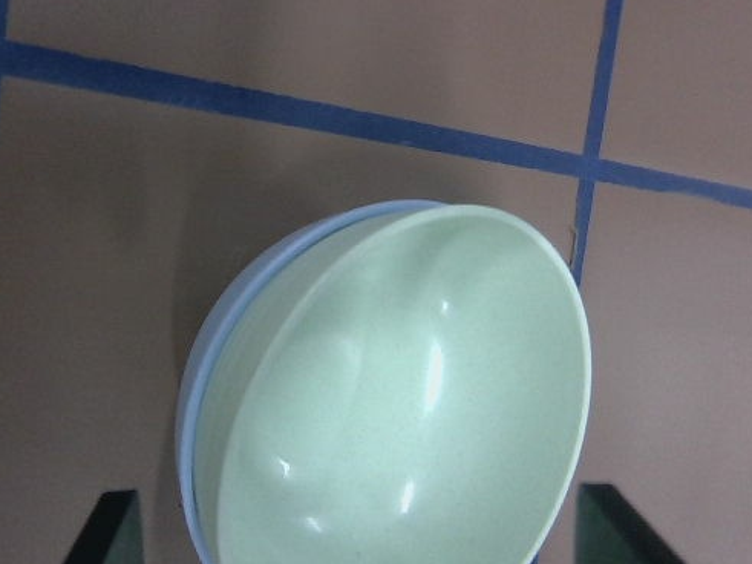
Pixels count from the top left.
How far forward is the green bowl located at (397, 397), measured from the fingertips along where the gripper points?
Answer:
Around 98 millimeters.
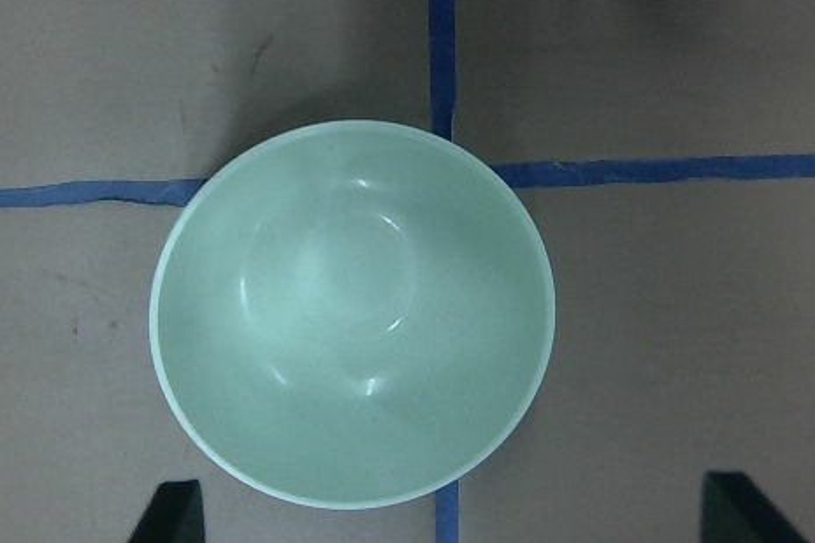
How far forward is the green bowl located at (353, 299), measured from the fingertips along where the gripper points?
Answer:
Around 162 millimeters.
